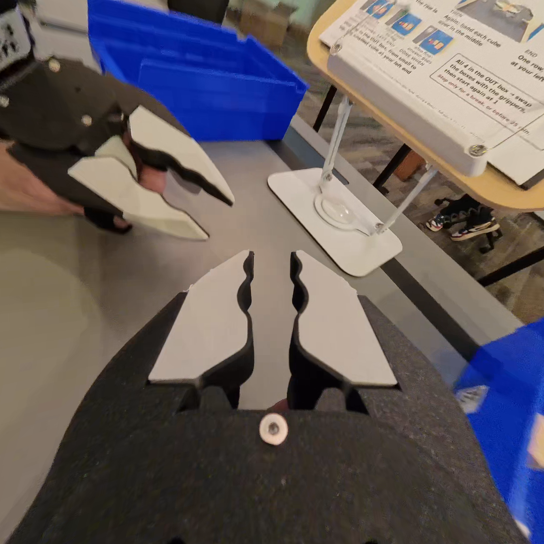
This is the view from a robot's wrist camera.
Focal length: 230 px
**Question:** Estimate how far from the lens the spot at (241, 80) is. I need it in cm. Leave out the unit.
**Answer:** 33.5

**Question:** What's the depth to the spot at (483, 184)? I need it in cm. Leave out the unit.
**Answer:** 21.0

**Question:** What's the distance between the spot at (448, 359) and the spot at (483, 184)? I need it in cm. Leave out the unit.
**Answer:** 21.0

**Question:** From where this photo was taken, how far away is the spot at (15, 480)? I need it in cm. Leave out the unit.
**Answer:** 13.4

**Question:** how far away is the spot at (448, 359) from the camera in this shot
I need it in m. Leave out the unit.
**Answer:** 0.290

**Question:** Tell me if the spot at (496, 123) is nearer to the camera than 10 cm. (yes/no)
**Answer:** no

